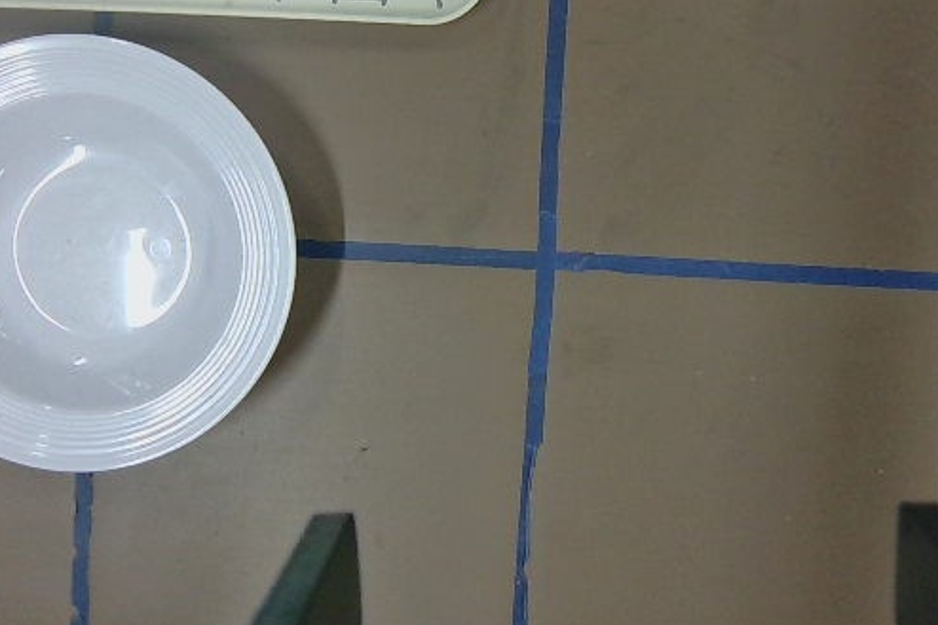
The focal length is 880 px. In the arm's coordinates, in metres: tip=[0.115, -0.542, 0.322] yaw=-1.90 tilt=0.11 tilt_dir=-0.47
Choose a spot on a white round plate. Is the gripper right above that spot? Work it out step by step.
White round plate: pixel (120, 232)
Spot straight below the gripper: (572, 321)
Error right in the image ≈ -0.243 m
Error up in the image ≈ 0.053 m
Image right, in the arm's axes = (cos(yaw), sin(yaw)) = (cos(-1.90), sin(-1.90)) = (-0.323, -0.946)
Image up, in the arm's axes = (-sin(yaw), cos(yaw)) = (0.946, -0.323)
Move = error right × image right + error up × image up = -0.243 × (-0.323, -0.946) + 0.053 × (0.946, -0.323) = (0.129, 0.213) m
Goal = tip + move = (0.115, -0.542) + (0.129, 0.213) = (0.244, -0.329) m
Length of the move = √(0.129² + 0.213²) = 0.249 m
Lined up (within 0.02 m)? 0.249 ≥ 0.02, so no
